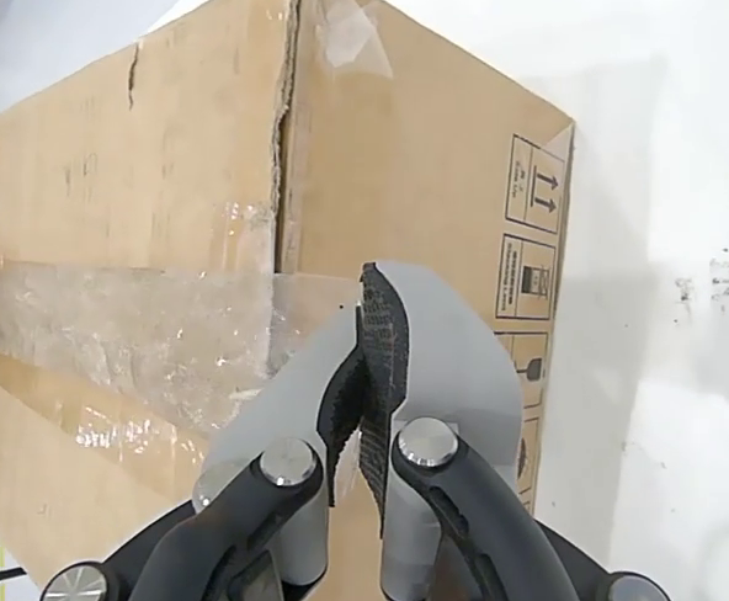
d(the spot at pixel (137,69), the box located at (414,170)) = 0.115 m.
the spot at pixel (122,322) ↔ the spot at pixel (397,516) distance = 0.176 m.
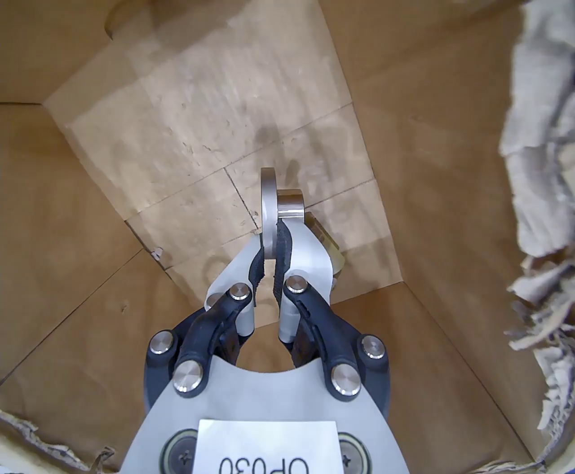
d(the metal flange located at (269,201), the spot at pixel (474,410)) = 0.171 m.
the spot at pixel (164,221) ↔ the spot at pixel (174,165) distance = 0.054 m.
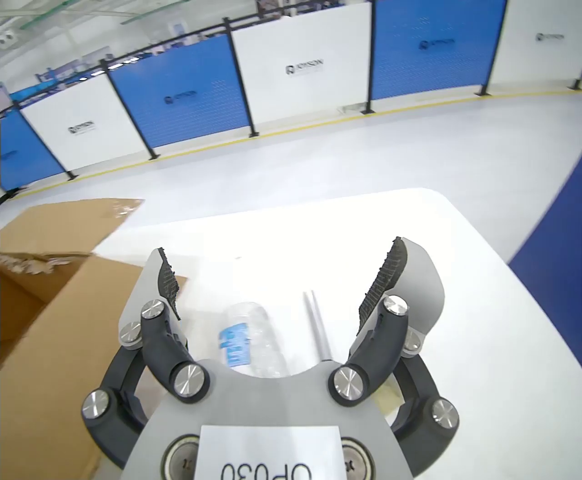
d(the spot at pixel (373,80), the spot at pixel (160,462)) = 3.161 m.
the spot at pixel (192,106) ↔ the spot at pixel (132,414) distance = 3.146 m.
